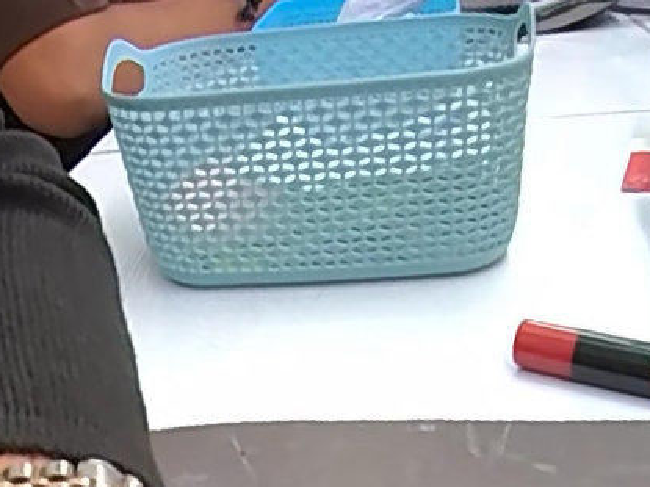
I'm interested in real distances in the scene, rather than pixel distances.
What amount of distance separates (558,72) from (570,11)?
0.06 metres

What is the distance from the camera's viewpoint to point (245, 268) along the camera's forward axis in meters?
0.36

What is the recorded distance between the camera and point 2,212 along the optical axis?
25.8 centimetres

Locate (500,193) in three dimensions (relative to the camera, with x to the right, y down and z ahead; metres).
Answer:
(0.066, -0.019, 0.348)

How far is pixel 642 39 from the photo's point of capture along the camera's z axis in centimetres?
77.0

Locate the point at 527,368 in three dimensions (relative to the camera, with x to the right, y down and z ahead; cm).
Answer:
(6.4, 4.0, 29.3)

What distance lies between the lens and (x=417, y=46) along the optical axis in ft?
1.42

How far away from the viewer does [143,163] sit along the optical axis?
350 millimetres

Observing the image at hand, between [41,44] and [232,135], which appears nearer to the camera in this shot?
[232,135]

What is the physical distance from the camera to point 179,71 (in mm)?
437

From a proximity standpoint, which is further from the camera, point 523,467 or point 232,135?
point 232,135

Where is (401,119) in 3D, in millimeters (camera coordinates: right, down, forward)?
(27, -44, 328)

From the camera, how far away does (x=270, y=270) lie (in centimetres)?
36.3

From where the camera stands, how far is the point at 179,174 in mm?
343

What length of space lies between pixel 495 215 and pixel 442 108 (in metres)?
0.05

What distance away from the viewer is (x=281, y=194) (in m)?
0.34

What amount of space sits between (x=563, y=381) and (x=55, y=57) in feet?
1.66

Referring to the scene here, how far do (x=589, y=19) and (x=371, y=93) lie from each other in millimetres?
536

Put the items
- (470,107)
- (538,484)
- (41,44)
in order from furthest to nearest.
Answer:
(41,44) → (470,107) → (538,484)

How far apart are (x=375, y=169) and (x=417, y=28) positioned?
119 mm

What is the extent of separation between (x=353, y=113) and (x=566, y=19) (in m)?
0.54

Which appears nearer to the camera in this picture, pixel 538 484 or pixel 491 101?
pixel 538 484

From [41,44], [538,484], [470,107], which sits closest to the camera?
[538,484]
